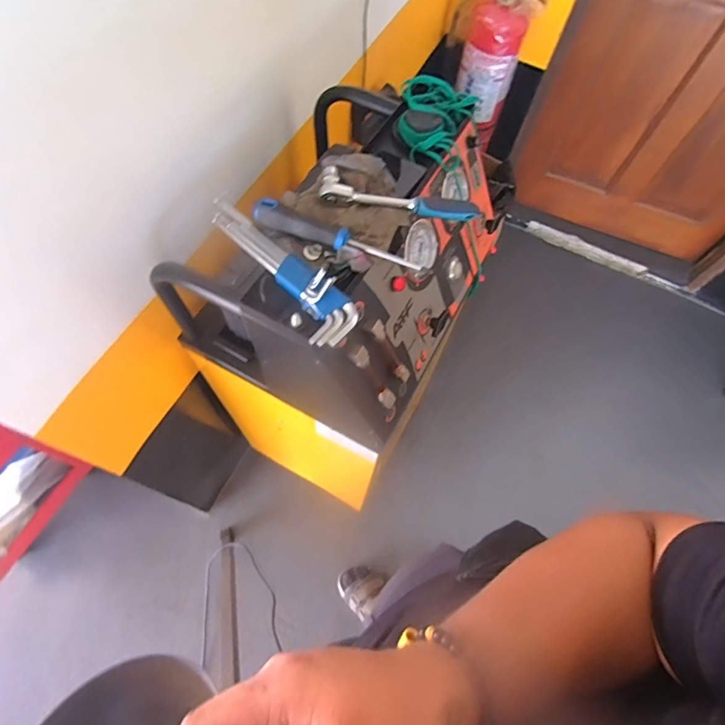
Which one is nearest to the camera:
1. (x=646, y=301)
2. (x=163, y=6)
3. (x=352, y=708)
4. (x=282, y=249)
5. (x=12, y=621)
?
(x=352, y=708)

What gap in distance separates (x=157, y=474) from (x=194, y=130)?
828mm

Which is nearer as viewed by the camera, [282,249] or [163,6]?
[282,249]

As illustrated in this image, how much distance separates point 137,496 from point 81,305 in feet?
3.015

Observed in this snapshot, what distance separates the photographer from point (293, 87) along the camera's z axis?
75.1 centimetres

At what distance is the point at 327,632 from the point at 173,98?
1246 mm

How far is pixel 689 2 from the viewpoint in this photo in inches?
42.17

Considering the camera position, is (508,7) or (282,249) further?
(508,7)

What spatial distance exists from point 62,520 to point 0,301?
107.9cm

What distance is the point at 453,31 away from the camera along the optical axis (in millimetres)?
1221

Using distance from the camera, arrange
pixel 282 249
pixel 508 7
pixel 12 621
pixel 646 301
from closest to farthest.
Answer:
pixel 282 249 < pixel 508 7 < pixel 12 621 < pixel 646 301

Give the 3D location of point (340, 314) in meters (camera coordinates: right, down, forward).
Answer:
(-0.022, -0.049, 0.458)

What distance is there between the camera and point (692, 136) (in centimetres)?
134.1

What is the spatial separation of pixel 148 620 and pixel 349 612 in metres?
0.533

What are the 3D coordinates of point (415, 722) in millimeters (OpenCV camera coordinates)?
(22, 152, 192)

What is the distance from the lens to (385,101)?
647 millimetres

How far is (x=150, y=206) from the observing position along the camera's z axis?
0.590m

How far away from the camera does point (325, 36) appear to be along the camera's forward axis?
76.1cm

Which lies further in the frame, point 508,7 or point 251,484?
point 251,484

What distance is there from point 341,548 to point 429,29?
4.946 ft

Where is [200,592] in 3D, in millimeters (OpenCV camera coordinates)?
(-435, 618, 1224)

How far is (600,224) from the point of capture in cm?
166.9

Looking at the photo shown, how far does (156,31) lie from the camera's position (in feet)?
1.783
